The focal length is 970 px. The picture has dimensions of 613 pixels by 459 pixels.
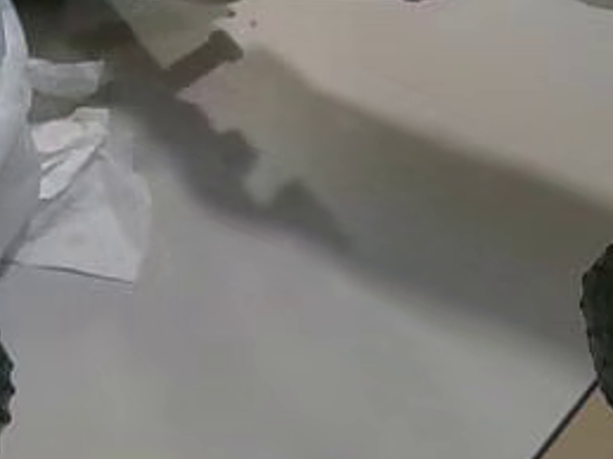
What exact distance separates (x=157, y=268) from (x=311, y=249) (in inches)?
1.56

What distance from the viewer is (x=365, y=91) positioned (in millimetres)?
283

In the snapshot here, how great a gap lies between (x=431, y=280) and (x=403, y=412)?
3.9cm

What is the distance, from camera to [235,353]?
0.22 m

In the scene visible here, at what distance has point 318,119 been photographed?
10.79 inches

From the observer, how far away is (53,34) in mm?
279

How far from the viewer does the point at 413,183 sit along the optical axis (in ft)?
0.87

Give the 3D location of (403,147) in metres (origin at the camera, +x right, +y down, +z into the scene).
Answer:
(0.026, -0.023, 0.272)

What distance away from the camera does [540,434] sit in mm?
223

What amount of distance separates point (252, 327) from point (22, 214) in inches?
2.54

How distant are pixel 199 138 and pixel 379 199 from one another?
52 millimetres

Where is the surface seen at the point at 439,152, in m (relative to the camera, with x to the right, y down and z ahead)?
(0.036, -0.021, 0.272)

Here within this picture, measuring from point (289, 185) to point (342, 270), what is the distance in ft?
0.10

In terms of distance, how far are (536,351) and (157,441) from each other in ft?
0.31

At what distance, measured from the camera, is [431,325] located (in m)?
0.24

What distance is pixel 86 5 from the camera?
0.29 m

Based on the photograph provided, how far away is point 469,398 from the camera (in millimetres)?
226

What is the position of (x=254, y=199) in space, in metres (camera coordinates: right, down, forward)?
(-0.014, -0.008, 0.254)
